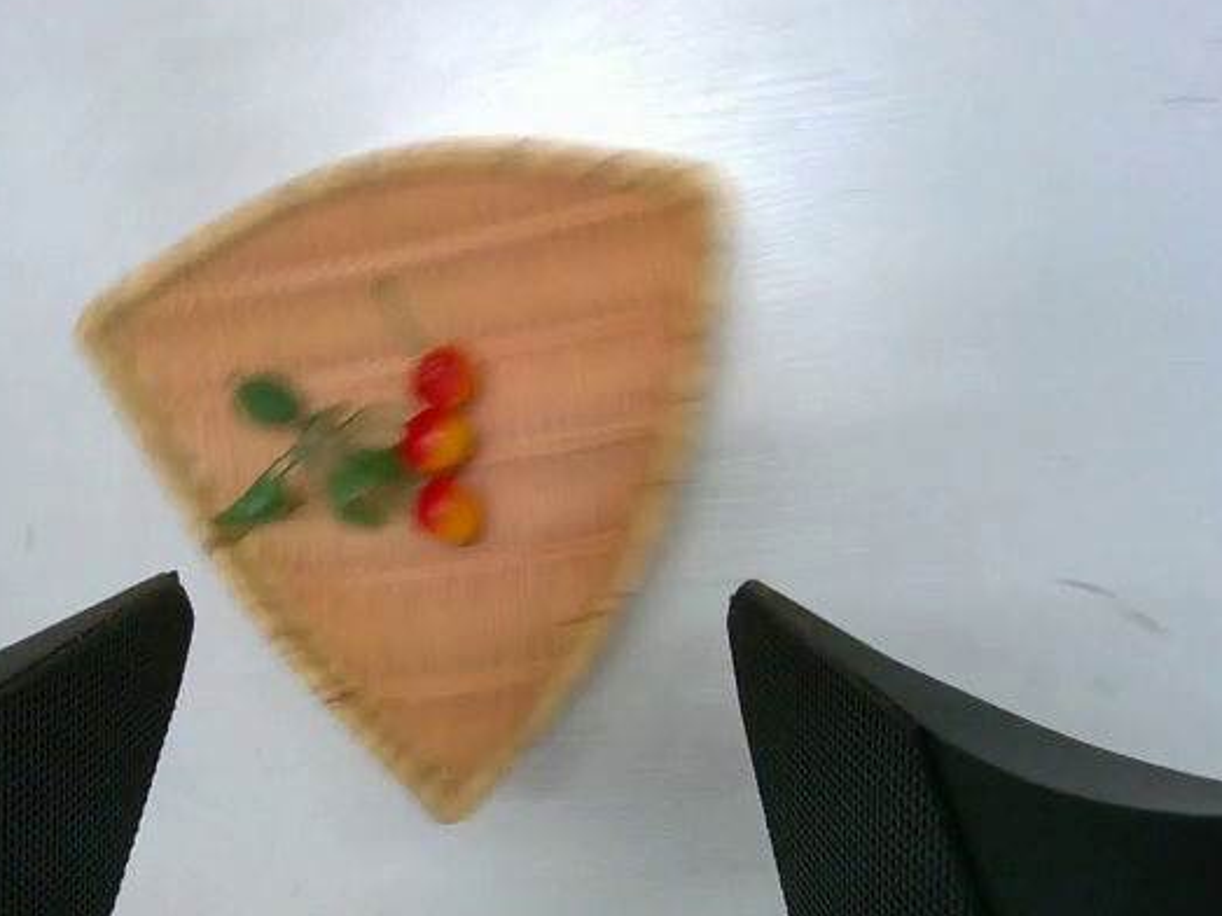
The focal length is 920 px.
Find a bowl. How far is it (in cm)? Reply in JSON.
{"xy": [449, 627], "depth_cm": 34.8}
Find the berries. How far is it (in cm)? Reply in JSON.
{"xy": [435, 442], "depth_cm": 34.3}
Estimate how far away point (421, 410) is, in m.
0.347
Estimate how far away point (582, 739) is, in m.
0.359
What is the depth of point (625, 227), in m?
0.322
